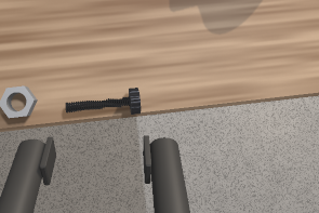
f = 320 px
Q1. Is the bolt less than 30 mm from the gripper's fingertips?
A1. no

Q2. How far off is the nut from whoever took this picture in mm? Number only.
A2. 172

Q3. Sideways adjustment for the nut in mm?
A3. left: 51

